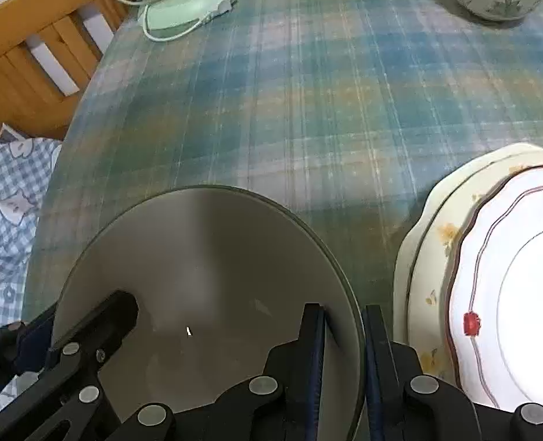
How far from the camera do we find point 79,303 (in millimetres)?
138

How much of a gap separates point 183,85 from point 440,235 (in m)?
0.278

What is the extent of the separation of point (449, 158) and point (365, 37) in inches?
6.28

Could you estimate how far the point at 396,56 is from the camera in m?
0.287

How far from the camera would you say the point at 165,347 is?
6.24 inches

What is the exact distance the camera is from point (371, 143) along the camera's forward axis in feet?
0.825

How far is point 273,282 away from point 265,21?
32.1cm

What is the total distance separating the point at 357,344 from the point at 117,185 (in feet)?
0.872

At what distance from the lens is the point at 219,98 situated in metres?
0.310

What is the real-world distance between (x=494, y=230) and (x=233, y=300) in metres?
0.133

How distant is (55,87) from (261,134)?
710mm

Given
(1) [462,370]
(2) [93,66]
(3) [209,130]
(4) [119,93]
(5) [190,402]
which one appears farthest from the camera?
(2) [93,66]

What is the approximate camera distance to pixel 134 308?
153mm

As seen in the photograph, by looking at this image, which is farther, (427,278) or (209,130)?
(209,130)

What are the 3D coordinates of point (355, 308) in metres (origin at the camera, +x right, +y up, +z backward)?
(0.024, -0.026, -0.100)

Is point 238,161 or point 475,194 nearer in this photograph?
point 475,194

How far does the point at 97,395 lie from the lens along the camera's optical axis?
0.278 ft

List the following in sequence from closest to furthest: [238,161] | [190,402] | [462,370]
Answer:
1. [462,370]
2. [190,402]
3. [238,161]

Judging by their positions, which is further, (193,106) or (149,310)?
(193,106)

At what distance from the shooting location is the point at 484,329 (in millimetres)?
140

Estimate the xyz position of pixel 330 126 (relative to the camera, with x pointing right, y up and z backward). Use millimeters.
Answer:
(44, 72, -266)

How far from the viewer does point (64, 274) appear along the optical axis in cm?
27.1

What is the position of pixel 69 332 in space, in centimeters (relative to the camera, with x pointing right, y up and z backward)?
(-8.1, -4.2, -12.0)
